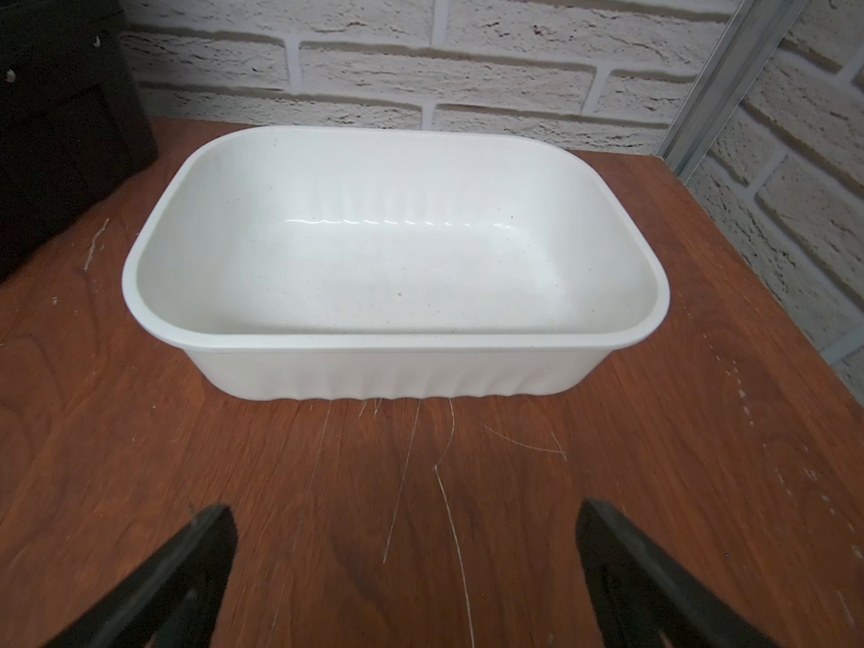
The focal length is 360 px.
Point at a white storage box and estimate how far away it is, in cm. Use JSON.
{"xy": [345, 262], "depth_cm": 25.2}
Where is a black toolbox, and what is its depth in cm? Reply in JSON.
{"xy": [28, 125], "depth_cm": 21.1}
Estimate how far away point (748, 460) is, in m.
0.184
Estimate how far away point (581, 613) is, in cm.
14.1
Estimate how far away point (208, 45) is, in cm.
35.0
